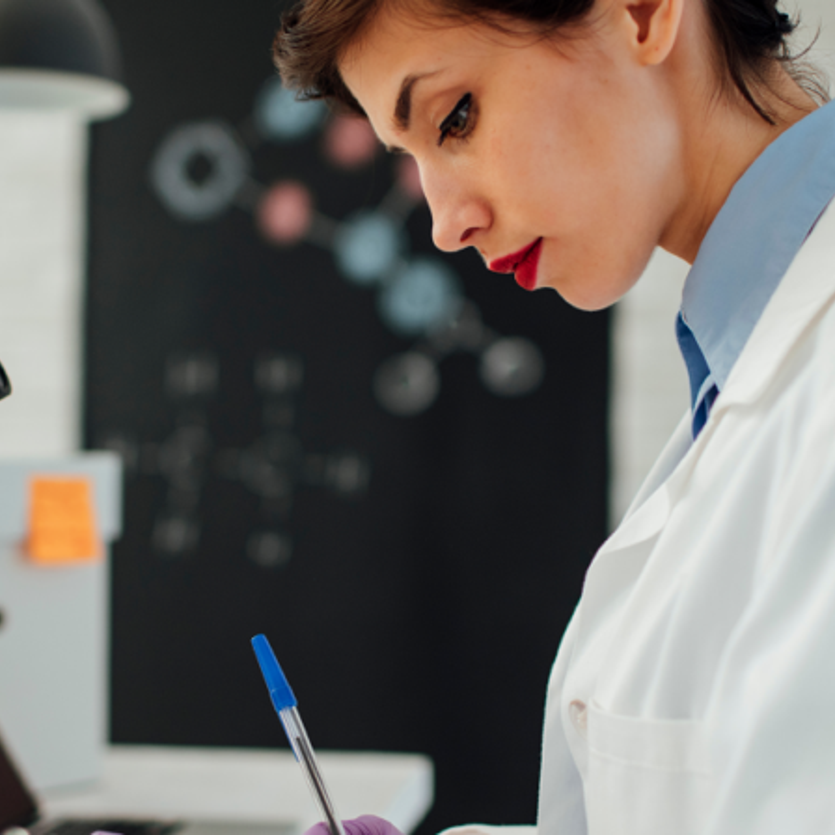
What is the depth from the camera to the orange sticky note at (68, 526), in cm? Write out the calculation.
Opposite edges: (63, 474), (63, 566)
True size across the view ≈ 11.4 cm
Size in pixels = 566 - 474 = 92 px
Focal length ≈ 1150 px
Depth = focal length × true size / size in pixels = 1150 × 11.4 / 92 = 142.5 cm
